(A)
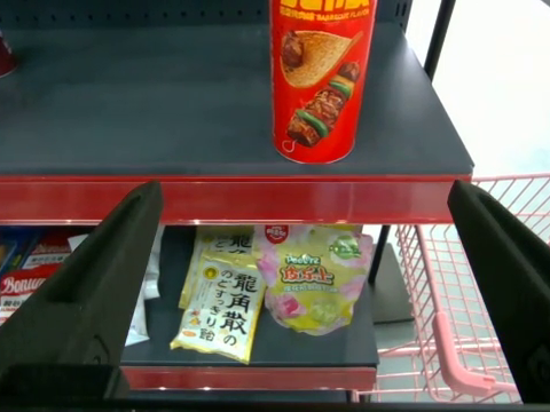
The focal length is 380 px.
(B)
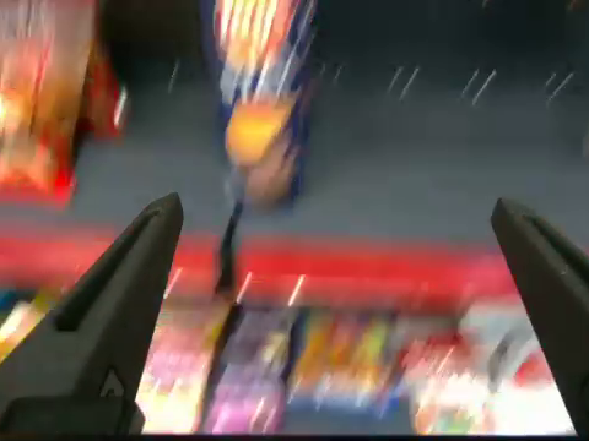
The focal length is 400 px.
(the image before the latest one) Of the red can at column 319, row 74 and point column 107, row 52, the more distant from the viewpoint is point column 107, row 52.
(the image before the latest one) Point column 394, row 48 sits 42.6 cm from the camera.
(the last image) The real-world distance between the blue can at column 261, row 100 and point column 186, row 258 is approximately 13.8 cm.
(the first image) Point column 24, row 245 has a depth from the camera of 73.5 cm.
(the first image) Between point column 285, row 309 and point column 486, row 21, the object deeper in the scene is point column 486, row 21.
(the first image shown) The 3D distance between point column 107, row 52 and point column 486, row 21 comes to 306.7 cm.
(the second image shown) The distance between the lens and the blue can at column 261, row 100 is 27.9 cm.
